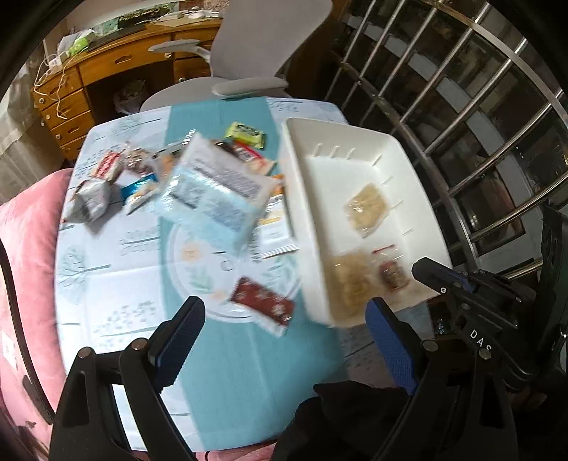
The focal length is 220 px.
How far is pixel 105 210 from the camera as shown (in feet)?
0.916

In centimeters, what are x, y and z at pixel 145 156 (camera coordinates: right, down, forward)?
(-23.3, -14.4, 29.8)

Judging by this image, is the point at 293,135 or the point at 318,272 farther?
the point at 293,135

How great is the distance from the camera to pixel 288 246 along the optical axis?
30.7 cm

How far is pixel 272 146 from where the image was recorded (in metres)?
0.399

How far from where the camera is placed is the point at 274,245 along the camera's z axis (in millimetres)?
307

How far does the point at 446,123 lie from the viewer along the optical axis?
1.149 feet

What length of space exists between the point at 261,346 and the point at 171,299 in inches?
5.43

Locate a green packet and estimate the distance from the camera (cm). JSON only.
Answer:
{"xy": [247, 134], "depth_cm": 37.1}

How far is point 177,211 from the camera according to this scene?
268 mm

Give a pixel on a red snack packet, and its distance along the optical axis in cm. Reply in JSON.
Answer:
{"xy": [263, 305], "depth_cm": 28.6}

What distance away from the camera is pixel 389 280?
1.041ft

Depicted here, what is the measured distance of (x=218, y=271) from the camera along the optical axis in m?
0.293

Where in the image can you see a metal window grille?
(479,106)

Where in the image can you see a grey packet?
(89,202)

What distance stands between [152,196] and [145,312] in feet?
0.587

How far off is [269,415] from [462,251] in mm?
516

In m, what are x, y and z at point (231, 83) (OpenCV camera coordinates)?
(-0.126, -0.383, 0.420)

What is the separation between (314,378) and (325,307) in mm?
134

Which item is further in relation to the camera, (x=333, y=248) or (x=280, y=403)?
(x=333, y=248)

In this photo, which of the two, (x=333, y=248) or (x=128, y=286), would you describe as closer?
(x=128, y=286)

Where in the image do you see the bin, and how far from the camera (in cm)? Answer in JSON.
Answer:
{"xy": [355, 149], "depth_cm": 40.3}

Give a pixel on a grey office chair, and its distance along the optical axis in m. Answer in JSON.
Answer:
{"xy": [249, 85], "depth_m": 0.437}
